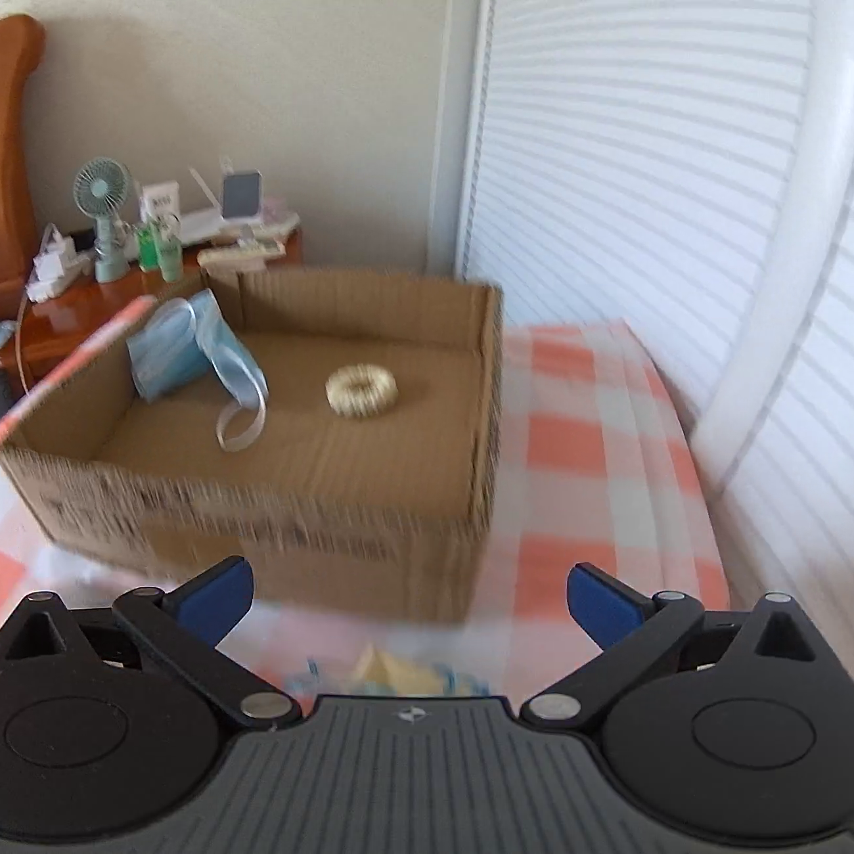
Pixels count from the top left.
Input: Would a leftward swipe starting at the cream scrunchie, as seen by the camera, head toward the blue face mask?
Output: yes
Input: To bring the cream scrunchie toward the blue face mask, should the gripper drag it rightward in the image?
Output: no
